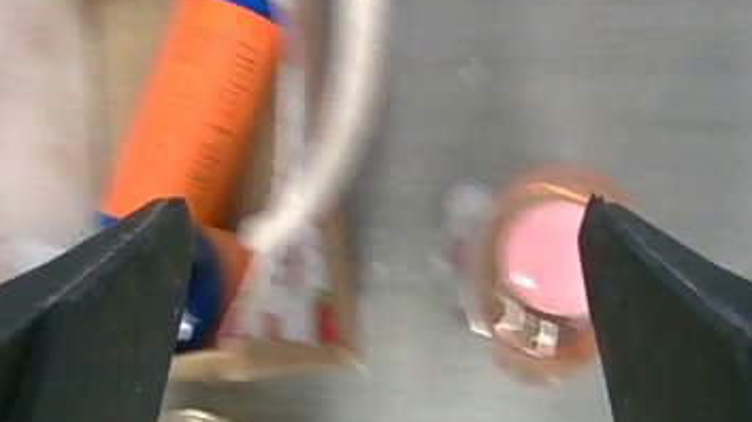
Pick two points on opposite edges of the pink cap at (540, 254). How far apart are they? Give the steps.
True size ≈ 2.8 cm
Edge pixels: (540, 203), (542, 312)
Apparent size = √((542 - 540)² + (312 - 203)²) = 109 px
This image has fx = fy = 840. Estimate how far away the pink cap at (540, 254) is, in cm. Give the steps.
Depth = focal length · true size / apparent size = 840 · 2.8 / 109 = 21.6 cm
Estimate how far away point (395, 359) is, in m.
0.41
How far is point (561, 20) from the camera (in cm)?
43.7
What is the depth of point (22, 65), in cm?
39.7
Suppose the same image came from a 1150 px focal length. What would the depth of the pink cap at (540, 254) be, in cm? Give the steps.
Depth = focal length · true size / apparent size = 1150 · 2.8 / 109 = 29.5 cm
